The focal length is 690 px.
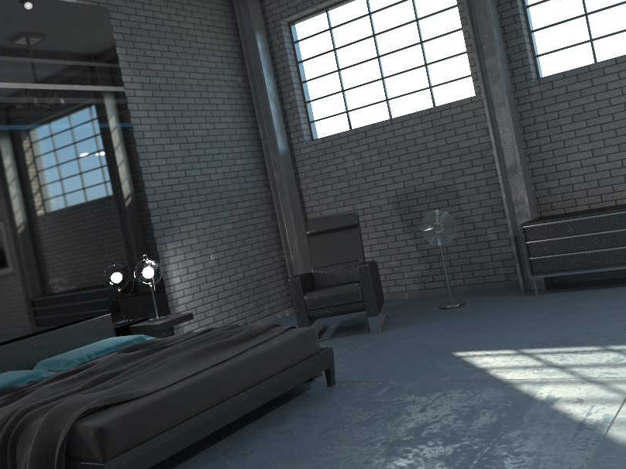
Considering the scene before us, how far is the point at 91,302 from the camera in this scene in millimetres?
5984

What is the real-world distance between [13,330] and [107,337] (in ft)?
2.56

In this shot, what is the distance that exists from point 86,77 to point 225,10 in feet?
8.30

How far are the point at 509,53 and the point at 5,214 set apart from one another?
4841 millimetres

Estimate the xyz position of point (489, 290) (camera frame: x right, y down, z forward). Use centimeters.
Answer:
(184, 59, 719)

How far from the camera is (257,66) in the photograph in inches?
325

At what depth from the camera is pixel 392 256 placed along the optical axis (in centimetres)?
782

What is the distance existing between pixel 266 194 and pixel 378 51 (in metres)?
2.15

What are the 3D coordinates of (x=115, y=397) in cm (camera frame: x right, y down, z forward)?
(-100, 83, 353)

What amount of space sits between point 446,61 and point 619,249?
2.71m

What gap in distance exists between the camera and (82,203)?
604 cm

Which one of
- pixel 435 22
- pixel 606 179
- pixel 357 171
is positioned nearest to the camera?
pixel 606 179

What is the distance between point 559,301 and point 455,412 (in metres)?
2.67

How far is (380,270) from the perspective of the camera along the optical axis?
794cm

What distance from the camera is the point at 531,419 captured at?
335 centimetres

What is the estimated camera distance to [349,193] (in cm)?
803

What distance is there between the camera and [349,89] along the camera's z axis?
8.02m

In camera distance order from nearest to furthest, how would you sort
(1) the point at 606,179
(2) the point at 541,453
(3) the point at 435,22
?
(2) the point at 541,453 → (1) the point at 606,179 → (3) the point at 435,22

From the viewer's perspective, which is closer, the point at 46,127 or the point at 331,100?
the point at 46,127

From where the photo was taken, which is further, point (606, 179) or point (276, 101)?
point (276, 101)

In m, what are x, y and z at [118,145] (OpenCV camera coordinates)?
(-1.83, -0.84, 6.45)

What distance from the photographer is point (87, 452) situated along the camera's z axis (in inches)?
130

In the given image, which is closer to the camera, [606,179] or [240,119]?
[606,179]
